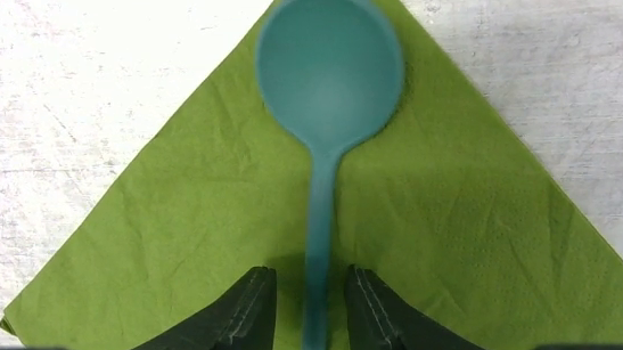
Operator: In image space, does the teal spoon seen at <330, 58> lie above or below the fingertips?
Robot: above
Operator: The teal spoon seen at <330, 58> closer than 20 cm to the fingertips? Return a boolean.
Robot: true
